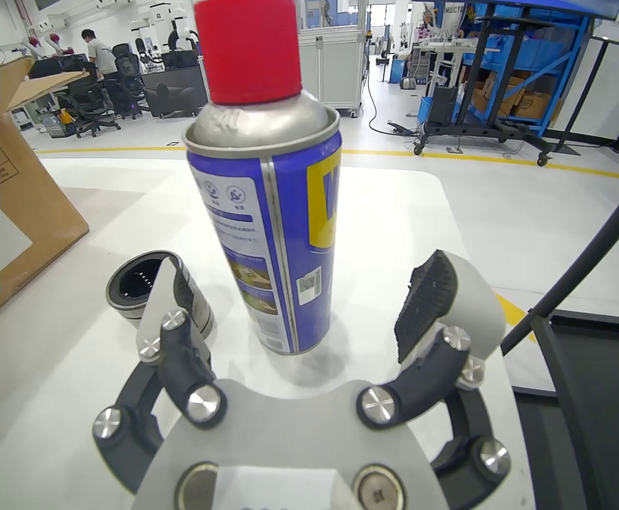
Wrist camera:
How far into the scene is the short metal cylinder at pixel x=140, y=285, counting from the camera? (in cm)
17.5

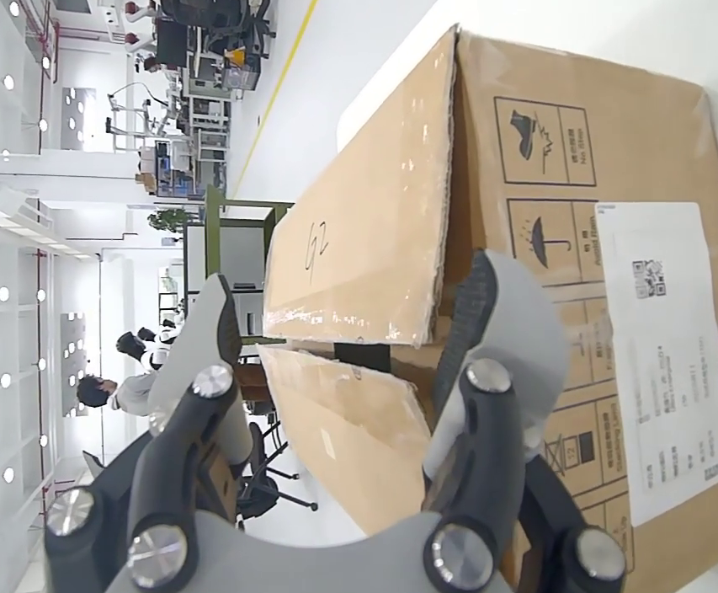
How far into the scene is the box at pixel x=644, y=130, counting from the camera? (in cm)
17.3

